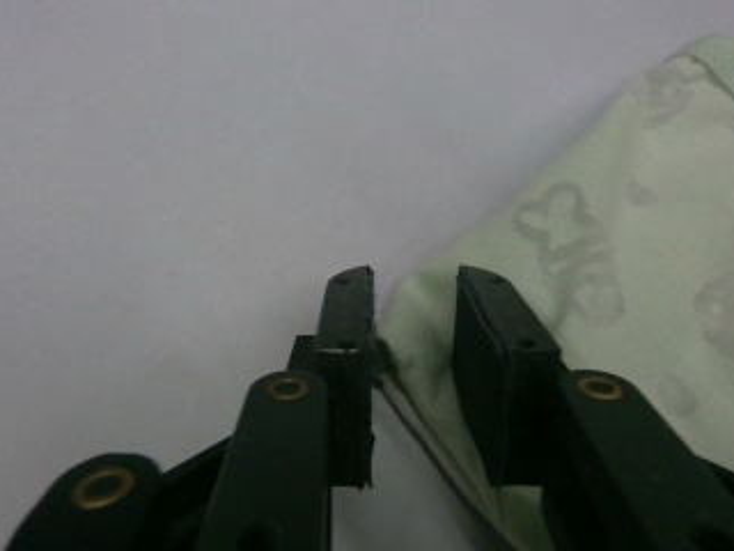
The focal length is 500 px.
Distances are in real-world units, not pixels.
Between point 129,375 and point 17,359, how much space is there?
2.3 centimetres

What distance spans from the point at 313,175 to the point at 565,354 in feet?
0.248

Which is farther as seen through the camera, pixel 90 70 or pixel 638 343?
pixel 90 70

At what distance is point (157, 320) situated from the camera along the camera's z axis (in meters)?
0.109

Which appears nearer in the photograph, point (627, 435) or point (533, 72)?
point (627, 435)

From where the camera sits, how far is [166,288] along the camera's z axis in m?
0.113

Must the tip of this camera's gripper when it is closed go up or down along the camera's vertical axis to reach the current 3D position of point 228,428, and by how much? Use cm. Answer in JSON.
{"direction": "down", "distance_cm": 2.4}

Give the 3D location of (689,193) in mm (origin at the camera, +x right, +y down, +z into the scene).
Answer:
(78, -20, 119)

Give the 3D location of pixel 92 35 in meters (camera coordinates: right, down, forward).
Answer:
(-0.079, -0.069, 0.143)

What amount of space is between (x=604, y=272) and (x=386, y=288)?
0.047 metres

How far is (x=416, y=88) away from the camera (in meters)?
0.146

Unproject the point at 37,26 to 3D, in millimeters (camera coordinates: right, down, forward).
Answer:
(-94, -71, 143)

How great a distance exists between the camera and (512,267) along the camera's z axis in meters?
0.096

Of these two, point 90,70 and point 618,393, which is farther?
point 90,70

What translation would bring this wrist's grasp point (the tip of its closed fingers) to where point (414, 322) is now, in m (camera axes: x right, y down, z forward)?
(-0.002, 0.002, -0.023)

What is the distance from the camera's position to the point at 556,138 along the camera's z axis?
0.471 feet

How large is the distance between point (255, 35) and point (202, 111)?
3.3cm

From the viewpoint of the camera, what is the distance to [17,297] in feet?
0.357

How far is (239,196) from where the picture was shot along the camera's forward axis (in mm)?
125

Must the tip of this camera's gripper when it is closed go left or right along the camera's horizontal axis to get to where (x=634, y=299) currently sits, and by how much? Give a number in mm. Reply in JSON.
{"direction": "right", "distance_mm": 40}

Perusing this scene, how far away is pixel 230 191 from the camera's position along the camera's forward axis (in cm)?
12.5

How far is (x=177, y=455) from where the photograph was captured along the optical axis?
0.321 feet

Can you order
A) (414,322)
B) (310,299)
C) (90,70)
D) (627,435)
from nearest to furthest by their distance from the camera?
(627,435) < (414,322) < (310,299) < (90,70)

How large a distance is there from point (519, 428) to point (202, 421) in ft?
0.208

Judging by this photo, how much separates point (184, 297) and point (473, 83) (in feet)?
0.339

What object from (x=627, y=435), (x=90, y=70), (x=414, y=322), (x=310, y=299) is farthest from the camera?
(x=90, y=70)

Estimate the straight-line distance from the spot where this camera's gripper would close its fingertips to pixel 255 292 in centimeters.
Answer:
3.6
